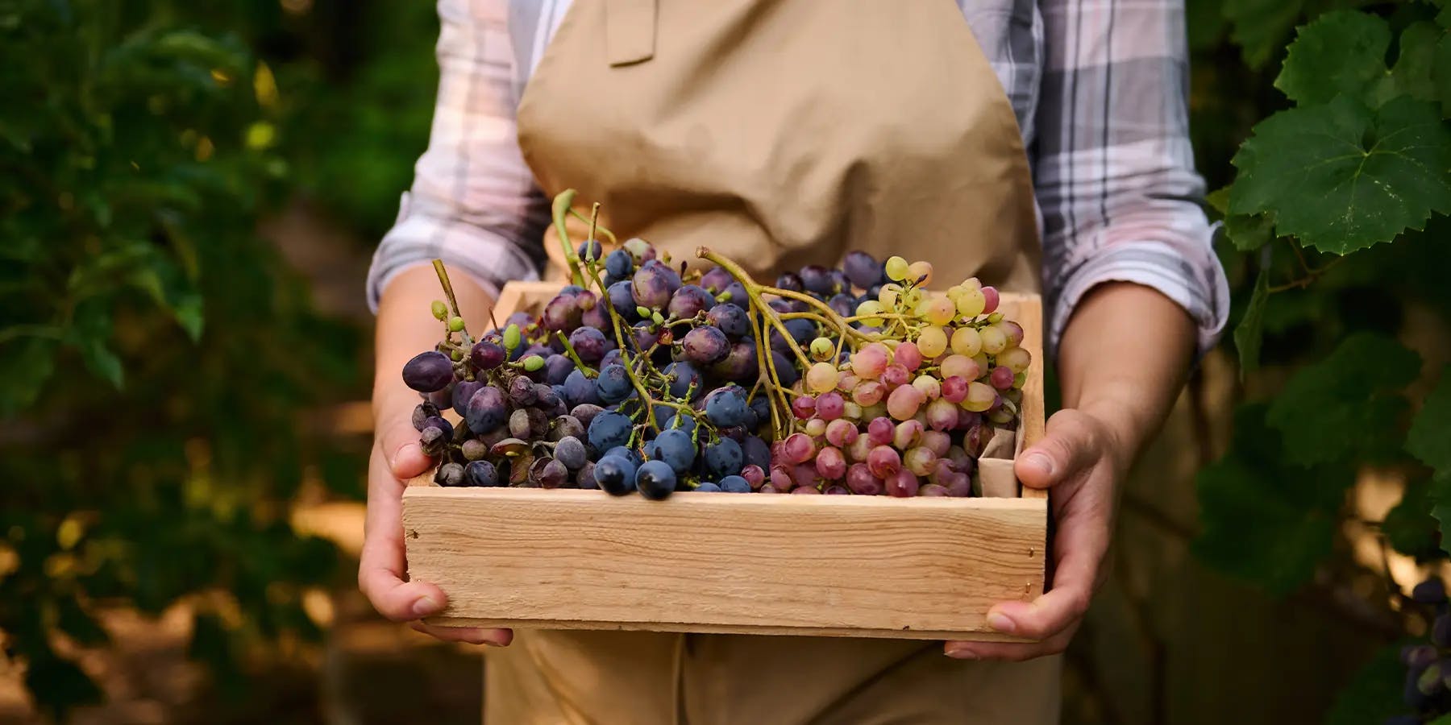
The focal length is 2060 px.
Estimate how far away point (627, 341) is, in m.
1.232
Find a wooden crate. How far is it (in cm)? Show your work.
Pixel: (739, 548)
Edges: (408, 557), (1044, 540)
Span in pixels = sqrt((1044 - 408)**2 + (557 - 540)**2) = 636 px
Physical span ~ 35.0 cm
Distance from the camera = focal length * physical span / span in pixels = 2060 * 35.0 / 636 = 113.4 cm
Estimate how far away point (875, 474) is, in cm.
114.3
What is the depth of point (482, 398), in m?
1.150
